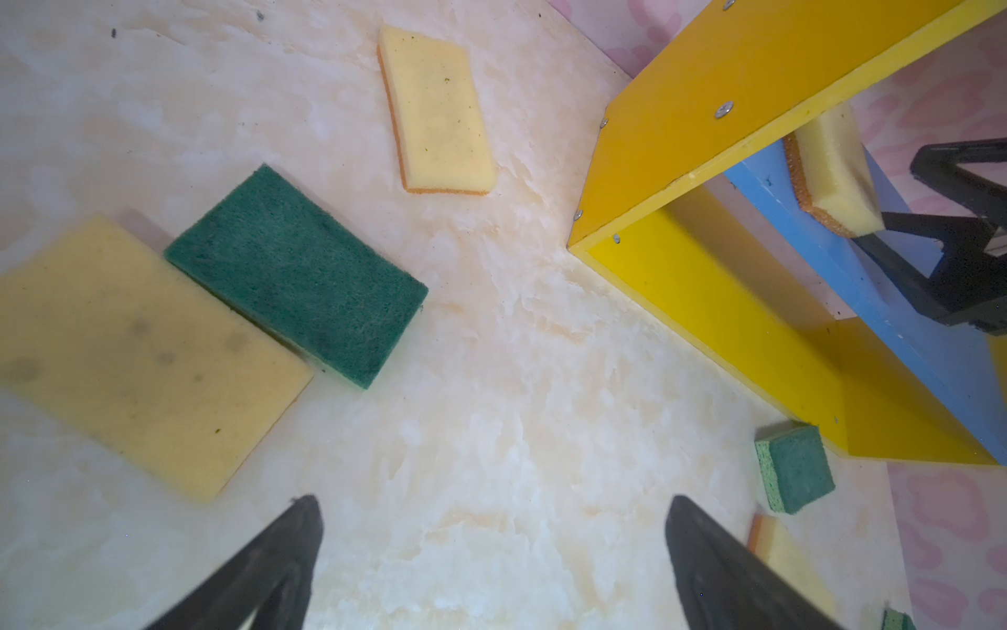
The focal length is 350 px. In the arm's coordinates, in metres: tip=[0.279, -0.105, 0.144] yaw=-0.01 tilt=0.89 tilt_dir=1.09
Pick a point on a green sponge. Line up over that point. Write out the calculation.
Green sponge: pixel (267, 250)
Where the gripper would land: (373, 472)
Offset right in the picture ~ -0.070 m
Offset up in the picture ~ 0.108 m
Picture right, in the arm's axes = (cos(yaw), sin(yaw)) = (cos(-0.01), sin(-0.01)) = (1.000, -0.010)
Picture up, in the arm's axes = (-sin(yaw), cos(yaw)) = (0.010, 1.000)
Move = offset right * picture right + offset up * picture up = -0.070 * (1.000, -0.010) + 0.108 * (0.010, 1.000) = (-0.069, 0.109) m
New position = tip + move = (0.279, -0.105) + (-0.069, 0.109) = (0.210, 0.004) m
Length of the move = sqrt((-0.069)**2 + 0.109**2) = 0.129 m
Lined up to begin with (within 0.02 m)? 0.129 >= 0.02, so no
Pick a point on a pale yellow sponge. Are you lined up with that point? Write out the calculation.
Pale yellow sponge: pixel (124, 348)
Where the gripper would land: (373, 472)
Offset right in the picture ~ -0.116 m
Offset up in the picture ~ 0.054 m
Picture right, in the arm's axes = (cos(yaw), sin(yaw)) = (cos(-0.01), sin(-0.01)) = (1.000, -0.010)
Picture up, in the arm's axes = (-sin(yaw), cos(yaw)) = (0.010, 1.000)
Move = offset right * picture right + offset up * picture up = -0.116 * (1.000, -0.010) + 0.054 * (0.010, 1.000) = (-0.115, 0.055) m
New position = tip + move = (0.279, -0.105) + (-0.115, 0.055) = (0.164, -0.050) m
Length of the move = sqrt((-0.115)**2 + 0.055**2) = 0.127 m
Lined up (within 0.02 m)? 0.127 >= 0.02, so no
